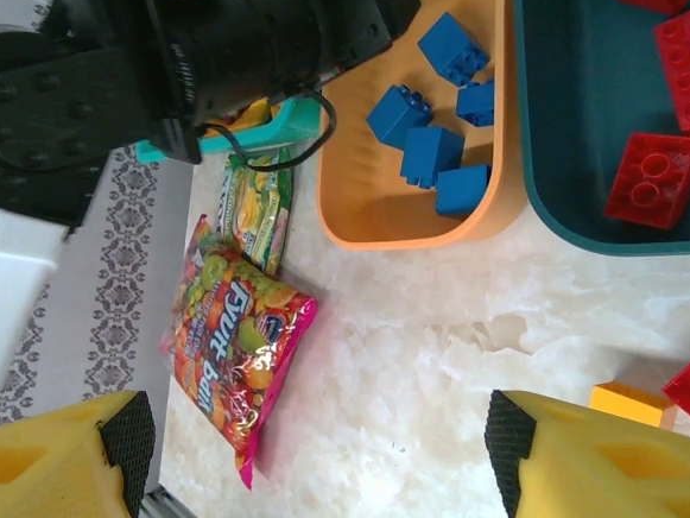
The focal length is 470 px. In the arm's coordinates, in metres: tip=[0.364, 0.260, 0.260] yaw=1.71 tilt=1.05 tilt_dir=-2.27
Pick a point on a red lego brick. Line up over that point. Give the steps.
Red lego brick: pixel (654, 182)
Where the gripper would land: (669, 375)
Gap right in the picture: about 0.015 m (as if seen from straight overhead; perspective puts the point's pixel left of the landing spot)
Gap up in the picture: about 0.100 m
Picture right, in the arm's axes = (cos(yaw), sin(yaw)) = (cos(1.71), sin(1.71)) = (-0.139, 0.990)
Picture up, in the arm's axes = (-sin(yaw), cos(yaw)) = (-0.990, -0.139)
Move = gap right * picture right + gap up * picture up = 0.015 * (-0.139, 0.990) + 0.100 * (-0.990, -0.139) = (-0.101, 0.001) m
New position = tip + move = (0.364, 0.260) + (-0.101, 0.001) = (0.263, 0.261) m
Length of the move = sqrt((-0.101)^2 + 0.001^2) = 0.101 m
Lined up before the move (within 0.02 m)? 0.101 >= 0.02, so no
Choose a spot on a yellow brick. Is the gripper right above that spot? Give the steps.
Yellow brick: pixel (612, 398)
Where the gripper would land: (669, 375)
Gap right in the picture: about -0.019 m
Gap up in the picture: about -0.012 m
Picture right, in the arm's axes = (cos(yaw), sin(yaw)) = (cos(1.71), sin(1.71)) = (-0.139, 0.990)
Picture up, in the arm's axes = (-sin(yaw), cos(yaw)) = (-0.990, -0.139)
Move = gap right * picture right + gap up * picture up = -0.019 * (-0.139, 0.990) + (-0.012) * (-0.990, -0.139) = (0.015, -0.017) m
New position = tip + move = (0.364, 0.260) + (0.015, -0.017) = (0.379, 0.243) m
Length of the move = sqrt(0.015^2 + (-0.017)^2) = 0.023 m
Lined up (within 0.02 m)? 0.023 >= 0.02, so no
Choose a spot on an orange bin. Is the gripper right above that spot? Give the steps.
Orange bin: pixel (369, 209)
Where the gripper would land: (669, 375)
Gap right in the picture: about -0.198 m
Gap up in the picture: about 0.138 m
Picture right, in the arm's axes = (cos(yaw), sin(yaw)) = (cos(1.71), sin(1.71)) = (-0.139, 0.990)
Picture up, in the arm's axes = (-sin(yaw), cos(yaw)) = (-0.990, -0.139)
Move = gap right * picture right + gap up * picture up = -0.198 * (-0.139, 0.990) + 0.138 * (-0.990, -0.139) = (-0.109, -0.215) m
New position = tip + move = (0.364, 0.260) + (-0.109, -0.215) = (0.255, 0.045) m
Length of the move = sqrt((-0.109)^2 + (-0.215)^2) = 0.241 m
Lined up (within 0.02 m)? 0.241 >= 0.02, so no
